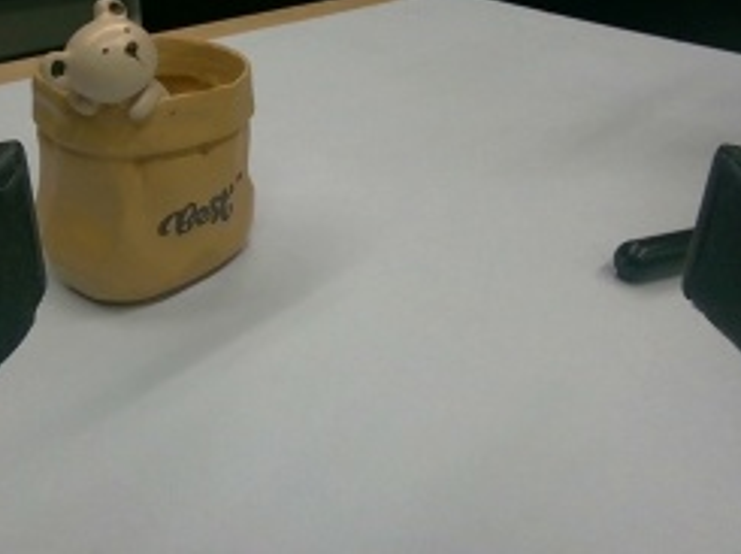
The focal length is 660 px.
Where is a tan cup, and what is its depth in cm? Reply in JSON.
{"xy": [146, 192], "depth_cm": 21.5}
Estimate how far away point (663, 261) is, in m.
0.259
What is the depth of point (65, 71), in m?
0.194
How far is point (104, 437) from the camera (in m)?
0.183
